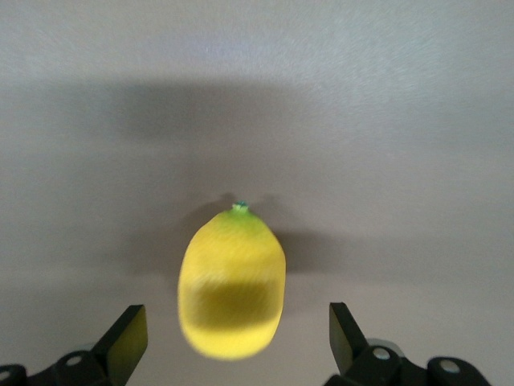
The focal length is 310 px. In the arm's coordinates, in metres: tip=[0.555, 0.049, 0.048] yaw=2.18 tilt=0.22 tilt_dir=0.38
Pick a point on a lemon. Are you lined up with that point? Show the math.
Lemon: pixel (233, 271)
Spot straight below the gripper: (238, 307)
Offset right in the picture ≈ -0.001 m
Offset up in the picture ≈ 0.025 m
Picture right, in the arm's axes = (cos(yaw), sin(yaw)) = (cos(2.18), sin(2.18)) = (-0.572, 0.820)
Picture up, in the arm's axes = (-sin(yaw), cos(yaw)) = (-0.820, -0.572)
Move = offset right × picture right + offset up × picture up = -0.001 × (-0.572, 0.820) + 0.025 × (-0.820, -0.572) = (-0.020, -0.015) m
New position = tip + move = (0.555, 0.049) + (-0.020, -0.015) = (0.535, 0.034) m
Distance to move = √((-0.020)² + (-0.015)²) = 0.025 m
Lined up (within 0.02 m)? 0.025 ≥ 0.02, so no
